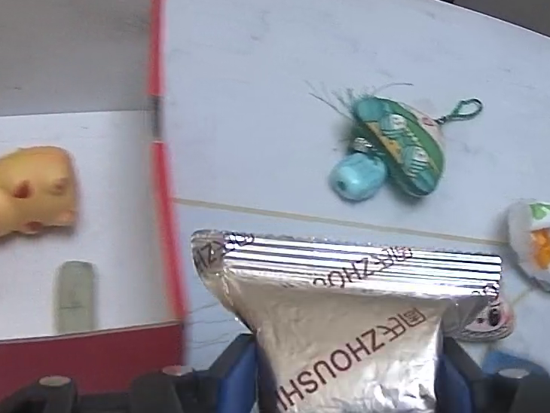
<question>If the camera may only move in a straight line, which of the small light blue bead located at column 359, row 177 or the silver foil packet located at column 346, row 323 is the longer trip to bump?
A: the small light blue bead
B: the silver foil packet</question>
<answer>A: the small light blue bead</answer>
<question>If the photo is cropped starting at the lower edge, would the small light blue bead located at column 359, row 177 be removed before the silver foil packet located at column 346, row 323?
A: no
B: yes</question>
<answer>A: no</answer>
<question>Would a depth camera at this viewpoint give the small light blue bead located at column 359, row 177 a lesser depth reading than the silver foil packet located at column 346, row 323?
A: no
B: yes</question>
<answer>A: no</answer>
